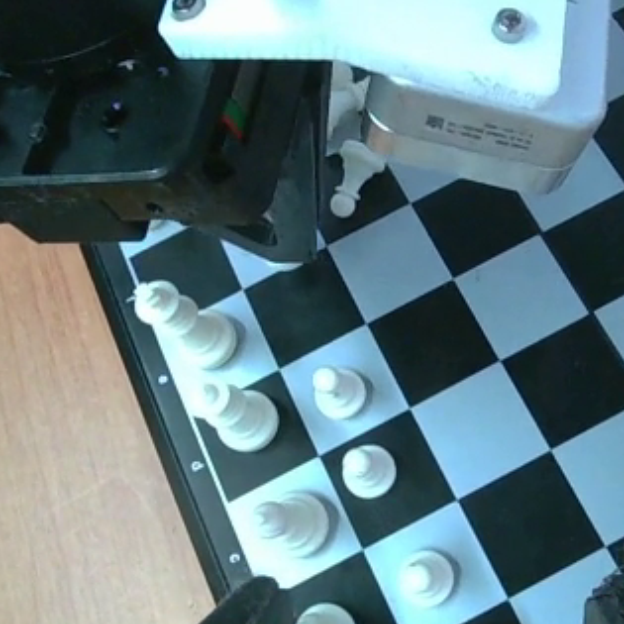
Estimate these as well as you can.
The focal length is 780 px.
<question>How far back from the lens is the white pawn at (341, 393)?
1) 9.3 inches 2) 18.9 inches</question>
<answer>1</answer>
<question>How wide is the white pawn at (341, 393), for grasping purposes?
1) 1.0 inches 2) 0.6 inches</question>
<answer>2</answer>
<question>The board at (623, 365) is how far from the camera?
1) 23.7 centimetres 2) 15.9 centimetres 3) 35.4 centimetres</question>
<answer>1</answer>
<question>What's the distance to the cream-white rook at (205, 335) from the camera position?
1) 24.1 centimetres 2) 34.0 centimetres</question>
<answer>1</answer>
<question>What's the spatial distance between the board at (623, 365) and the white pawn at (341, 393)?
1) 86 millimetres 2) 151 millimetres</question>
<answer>1</answer>
